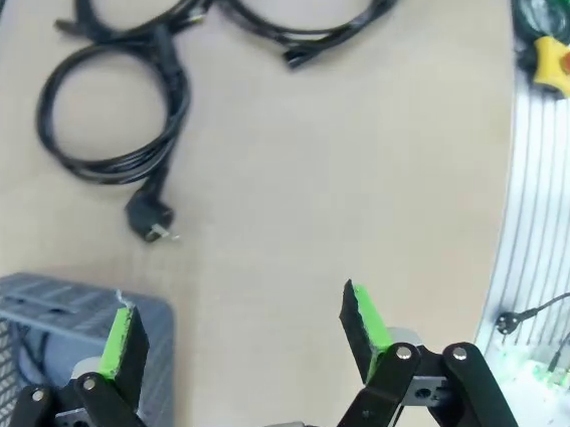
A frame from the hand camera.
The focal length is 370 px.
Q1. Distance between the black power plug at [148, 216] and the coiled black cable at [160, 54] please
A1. 5.5 inches.

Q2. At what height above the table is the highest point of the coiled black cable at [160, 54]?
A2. 1.4 inches.

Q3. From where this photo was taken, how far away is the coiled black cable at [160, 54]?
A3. 11.4 inches.

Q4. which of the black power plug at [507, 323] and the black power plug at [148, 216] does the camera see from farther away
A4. The black power plug at [507, 323].

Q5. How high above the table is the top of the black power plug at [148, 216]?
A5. 1.3 inches.

